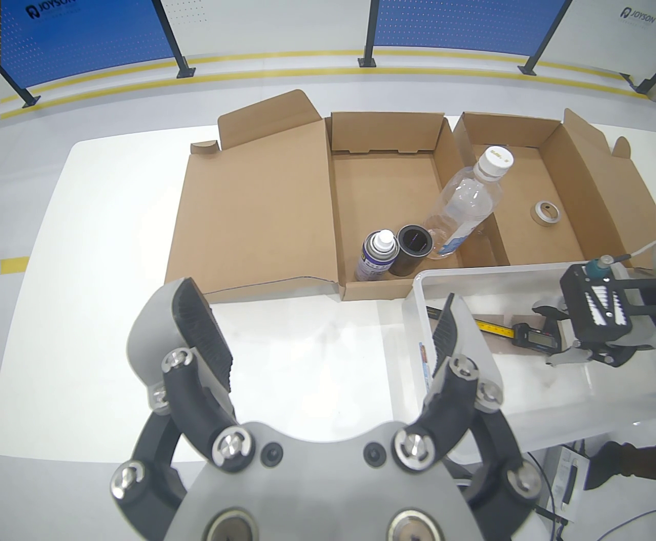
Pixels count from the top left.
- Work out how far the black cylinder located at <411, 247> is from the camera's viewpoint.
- Approximately 349mm.
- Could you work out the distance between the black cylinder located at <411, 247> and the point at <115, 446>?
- Approximately 486mm.
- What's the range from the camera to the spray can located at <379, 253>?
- Approximately 294mm.
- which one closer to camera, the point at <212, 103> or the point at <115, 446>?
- The point at <115, 446>.
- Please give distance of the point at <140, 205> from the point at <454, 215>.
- Approximately 515mm.
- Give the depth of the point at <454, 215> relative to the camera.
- Approximately 295mm.
